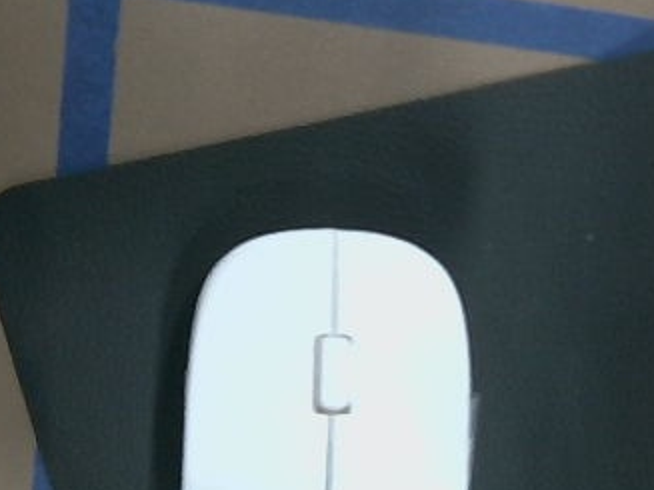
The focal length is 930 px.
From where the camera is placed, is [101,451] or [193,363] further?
[101,451]

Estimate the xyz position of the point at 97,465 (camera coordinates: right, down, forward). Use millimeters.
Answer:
(-50, 48, 201)

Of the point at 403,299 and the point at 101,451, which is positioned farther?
the point at 101,451

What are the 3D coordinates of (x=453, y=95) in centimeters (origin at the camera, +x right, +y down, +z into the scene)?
(2.6, -3.1, 19.5)

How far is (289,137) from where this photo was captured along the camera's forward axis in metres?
0.193

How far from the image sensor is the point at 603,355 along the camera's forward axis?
0.666ft

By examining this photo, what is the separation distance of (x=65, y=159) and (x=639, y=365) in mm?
131

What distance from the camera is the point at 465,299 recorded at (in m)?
0.201

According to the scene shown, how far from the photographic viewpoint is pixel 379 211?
0.645 feet

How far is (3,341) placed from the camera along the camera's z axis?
0.197 m

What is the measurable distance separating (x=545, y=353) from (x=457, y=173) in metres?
0.045

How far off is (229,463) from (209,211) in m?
0.052

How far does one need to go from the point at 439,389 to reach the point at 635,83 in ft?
0.251

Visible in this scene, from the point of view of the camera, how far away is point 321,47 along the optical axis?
7.59 inches

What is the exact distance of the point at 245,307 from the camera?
0.581 feet

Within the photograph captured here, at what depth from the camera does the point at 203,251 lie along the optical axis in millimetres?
195

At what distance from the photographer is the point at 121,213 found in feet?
0.630

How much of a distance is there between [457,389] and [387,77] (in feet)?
0.217

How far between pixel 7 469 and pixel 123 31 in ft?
0.317

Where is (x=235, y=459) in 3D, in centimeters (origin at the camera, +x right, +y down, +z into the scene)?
(-1.8, 4.1, 17.8)
